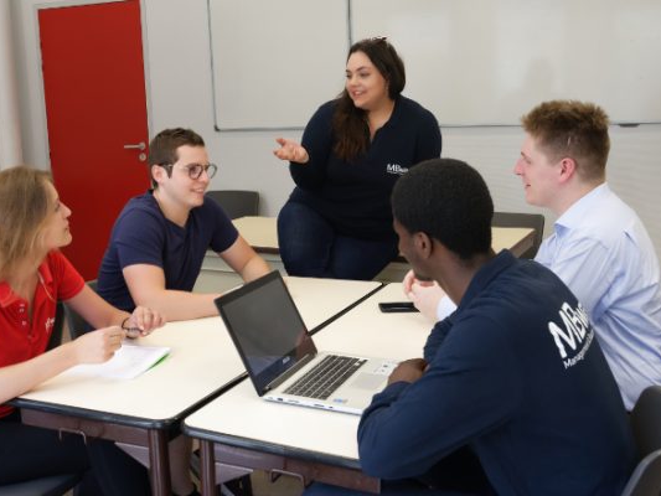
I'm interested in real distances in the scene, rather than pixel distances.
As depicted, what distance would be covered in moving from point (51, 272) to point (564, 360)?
56.6 inches

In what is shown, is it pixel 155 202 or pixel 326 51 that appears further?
pixel 326 51

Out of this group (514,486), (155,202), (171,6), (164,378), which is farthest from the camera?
(171,6)

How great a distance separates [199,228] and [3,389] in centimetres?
106

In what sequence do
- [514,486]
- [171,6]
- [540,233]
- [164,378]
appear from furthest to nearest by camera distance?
[171,6], [540,233], [164,378], [514,486]

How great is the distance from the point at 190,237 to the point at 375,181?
772 mm

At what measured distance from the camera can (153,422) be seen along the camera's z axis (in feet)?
4.84

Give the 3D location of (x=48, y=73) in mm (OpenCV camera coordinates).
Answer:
(-2253, -1395, 5931)

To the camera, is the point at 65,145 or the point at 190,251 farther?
the point at 65,145

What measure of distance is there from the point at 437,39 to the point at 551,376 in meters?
3.63

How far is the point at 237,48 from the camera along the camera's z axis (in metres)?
5.09

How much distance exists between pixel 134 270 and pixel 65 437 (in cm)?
60

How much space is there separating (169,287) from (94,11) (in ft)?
12.7

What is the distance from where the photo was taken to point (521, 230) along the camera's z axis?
365 cm

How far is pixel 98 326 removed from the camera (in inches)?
86.0

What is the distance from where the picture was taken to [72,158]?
19.5 feet

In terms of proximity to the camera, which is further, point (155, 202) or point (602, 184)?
point (155, 202)

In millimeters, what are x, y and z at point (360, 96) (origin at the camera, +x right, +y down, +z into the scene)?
(112, -573, 2822)

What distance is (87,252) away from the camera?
604 centimetres

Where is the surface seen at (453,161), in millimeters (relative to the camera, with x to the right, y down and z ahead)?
(220, -155, 1347)

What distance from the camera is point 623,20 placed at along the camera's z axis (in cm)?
408

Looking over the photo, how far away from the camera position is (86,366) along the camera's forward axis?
179 cm

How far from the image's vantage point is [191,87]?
534 cm
